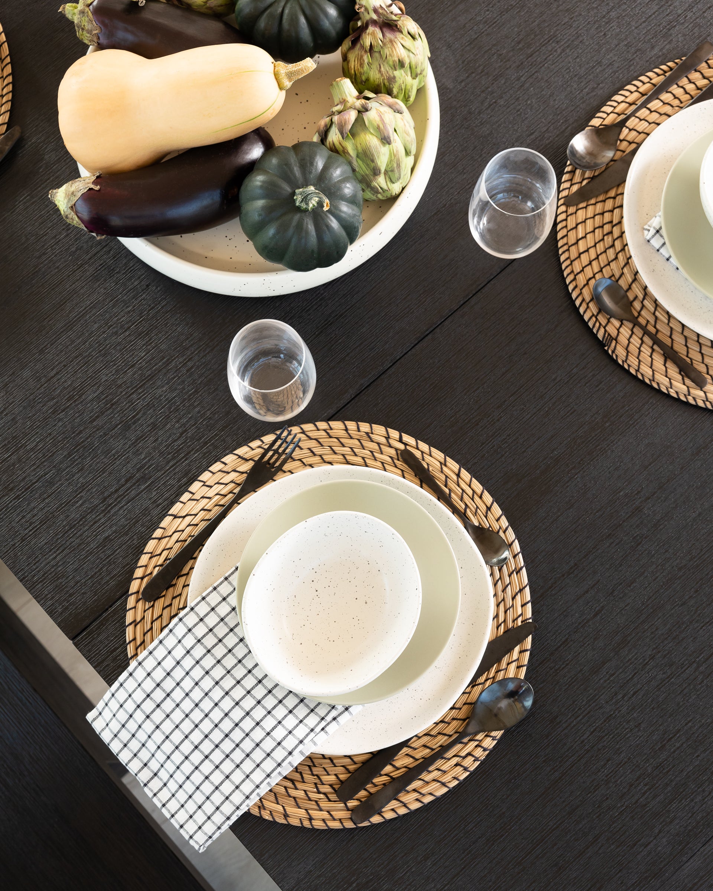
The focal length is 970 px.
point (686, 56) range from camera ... 1.03 m.
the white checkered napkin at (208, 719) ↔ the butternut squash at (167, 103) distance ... 0.54 m.
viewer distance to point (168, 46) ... 0.88 m.
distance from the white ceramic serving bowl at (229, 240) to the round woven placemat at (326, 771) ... 0.50 m.
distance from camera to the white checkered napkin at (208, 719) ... 0.83 m.
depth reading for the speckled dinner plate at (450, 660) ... 0.87 m.
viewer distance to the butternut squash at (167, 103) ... 0.85 m.
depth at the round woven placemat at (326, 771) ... 0.88 m.
